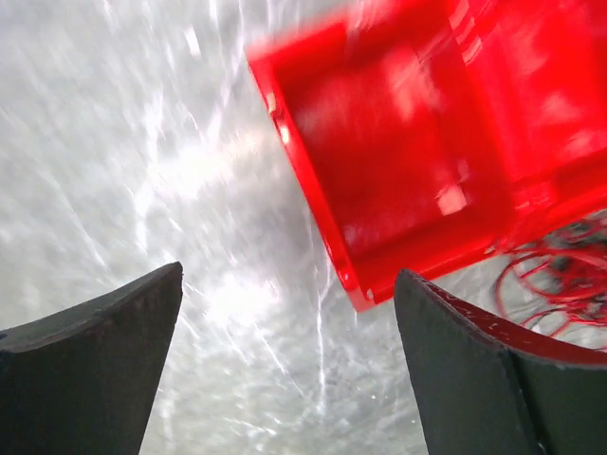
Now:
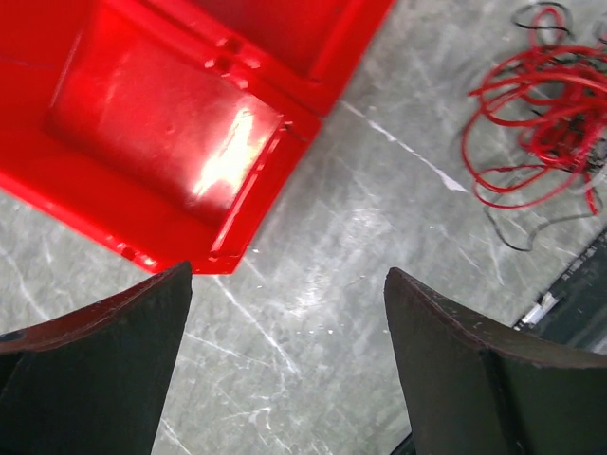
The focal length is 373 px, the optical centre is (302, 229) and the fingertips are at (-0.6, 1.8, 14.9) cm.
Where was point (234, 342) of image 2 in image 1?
[290, 360]
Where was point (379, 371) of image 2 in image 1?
[385, 450]
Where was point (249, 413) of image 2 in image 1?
[253, 427]
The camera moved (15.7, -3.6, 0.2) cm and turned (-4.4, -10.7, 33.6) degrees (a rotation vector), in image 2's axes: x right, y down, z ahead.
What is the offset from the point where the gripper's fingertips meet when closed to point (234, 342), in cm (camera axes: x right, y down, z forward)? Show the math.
Match in image 1: (290, 360)
Lens distortion: small
With the camera's turn undone = (290, 360) rotated by (4.4, 10.7, -33.6) degrees = (423, 298)
Shift in x = 423 - 234 = 189 px
Pixels from centre = 423 - 302 = 121 px
Depth = (focal length * move right - pixels from centre * move ahead) / shift = (373 * 15.7 - 121 * 0.2) / 189 = (5856.1 - 24.2) / 189 = 5831.9 / 189 = 30.9 cm
Right of the camera = (x - centre x) * depth / focal length = (234 - 302) * 30.9 / 373 = -5.6 cm
Down from the camera = (y - centre y) * depth / focal length = (342 - 229) * 30.9 / 373 = 9.4 cm
From the fingertips = (right, down, depth) - fingertips = (-5.6, 9.4, 30.9) - (-0.6, 1.8, 14.9) = (-5.0, 7.6, 16.0) cm
Would closing now pinch that exact spot? no
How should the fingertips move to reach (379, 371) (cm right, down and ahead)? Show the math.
Match in image 1: (385, 450)
Lens distortion: small
With the camera's turn undone = (385, 450) rotated by (4.4, 10.7, -33.6) degrees = (564, 326)
Shift in x = 564 - 379 = 185 px
Pixels from centre = 564 - 302 = 262 px
Depth = (focal length * move right - pixels from centre * move ahead) / shift = (373 * 15.7 - 262 * 0.2) / 185 = (5856.1 - 52.4) / 185 = 5803.7 / 185 = 31.4 cm
Right of the camera = (x - centre x) * depth / focal length = (379 - 302) * 31.4 / 373 = 6.5 cm
Down from the camera = (y - centre y) * depth / focal length = (371 - 229) * 31.4 / 373 = 12.0 cm
From the fingertips = (right, down, depth) - fingertips = (6.5, 12.0, 31.4) - (-0.6, 1.8, 14.9) = (7.1, 10.2, 16.5) cm
Would closing now pinch that exact spot? no
